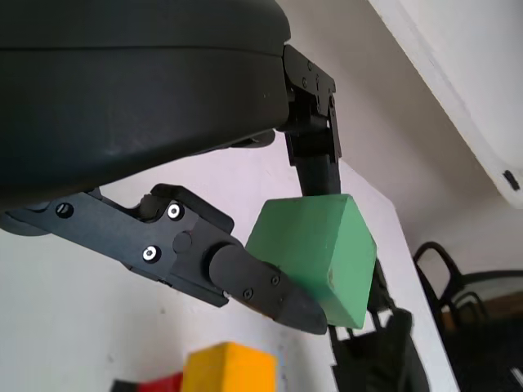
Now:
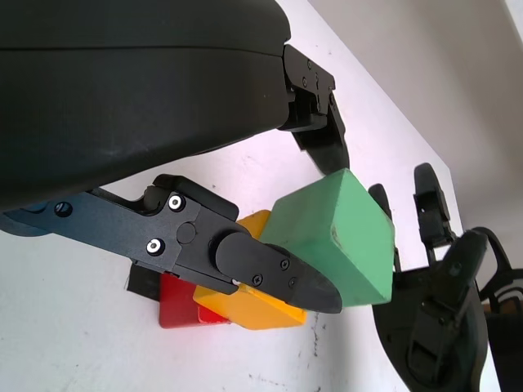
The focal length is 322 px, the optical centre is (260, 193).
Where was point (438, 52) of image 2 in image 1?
[365, 102]
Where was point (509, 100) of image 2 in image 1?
[432, 133]
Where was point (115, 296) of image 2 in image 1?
out of view
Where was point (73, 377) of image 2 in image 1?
out of view
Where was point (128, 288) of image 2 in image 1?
out of view
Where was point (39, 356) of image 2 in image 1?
out of view
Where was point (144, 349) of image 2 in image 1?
out of view
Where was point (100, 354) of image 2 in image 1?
out of view
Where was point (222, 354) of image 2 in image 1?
out of view
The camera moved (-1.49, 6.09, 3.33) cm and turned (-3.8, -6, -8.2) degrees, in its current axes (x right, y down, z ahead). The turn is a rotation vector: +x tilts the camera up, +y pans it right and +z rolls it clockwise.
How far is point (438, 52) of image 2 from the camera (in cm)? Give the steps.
In image 1: (365, 102)
Lens distortion: small
Corrected for the turn = (365, 102) rotated by (3.8, 6, 8.2) degrees = (421, 94)
Disparity in y = 94 - 52 = 42 px
Pixels from centre = 94 - 193 = -99 px
Depth = (focal length · move down - pixels from centre · move ahead) / disparity = (322 · 6.09 - (-99) · 3.33) / 42 = (1960.98 - (-329.67)) / 42 = 2290.65 / 42 = 54.5 cm
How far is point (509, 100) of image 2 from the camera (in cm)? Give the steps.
In image 1: (432, 133)
Lens distortion: small
Corrected for the turn = (432, 133) rotated by (3.8, 6, 8.2) degrees = (490, 136)
Disparity in y = 136 - 100 = 36 px
Pixels from centre = 136 - 193 = -57 px
Depth = (focal length · move down - pixels from centre · move ahead) / disparity = (322 · 6.09 - (-57) · 3.33) / 36 = (1960.98 - (-189.81)) / 36 = 2150.79 / 36 = 59.7 cm
